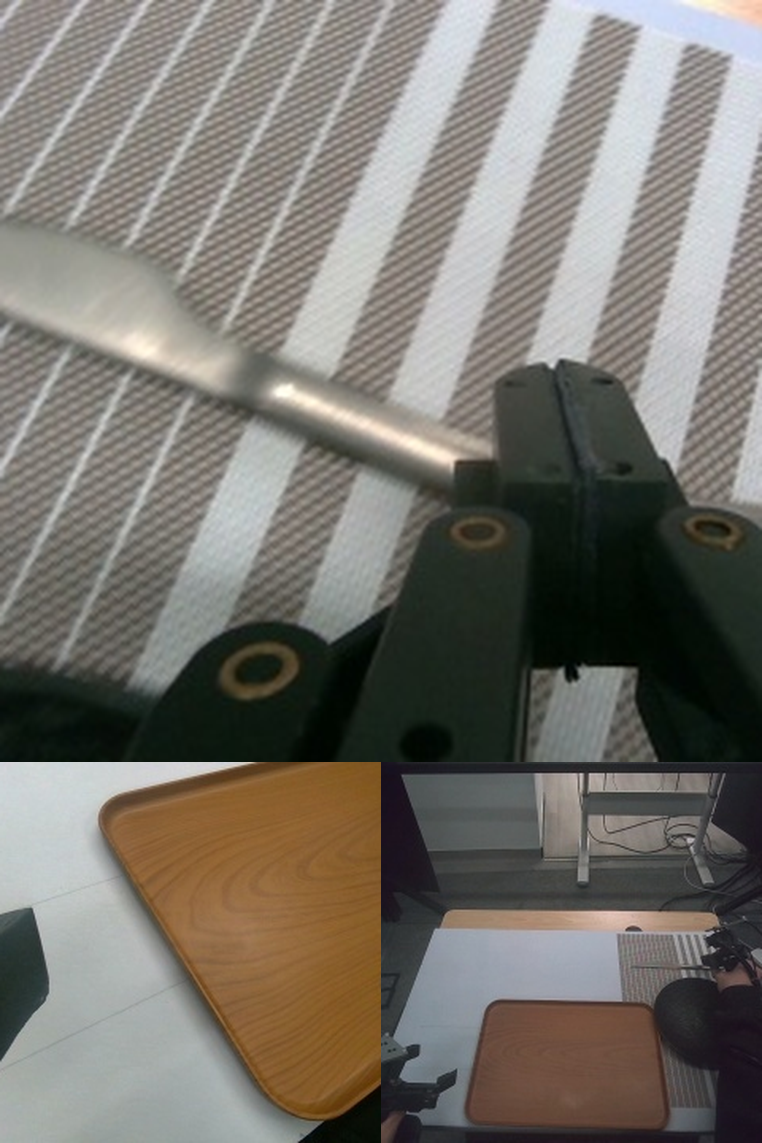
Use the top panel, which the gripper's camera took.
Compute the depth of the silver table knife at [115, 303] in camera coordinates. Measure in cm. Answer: 14
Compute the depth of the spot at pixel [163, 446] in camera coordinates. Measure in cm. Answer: 13
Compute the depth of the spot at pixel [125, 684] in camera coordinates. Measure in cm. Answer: 12
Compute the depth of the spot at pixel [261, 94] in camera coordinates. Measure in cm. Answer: 16
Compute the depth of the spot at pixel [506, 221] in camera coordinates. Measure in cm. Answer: 14
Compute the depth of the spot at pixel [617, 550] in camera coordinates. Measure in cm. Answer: 7
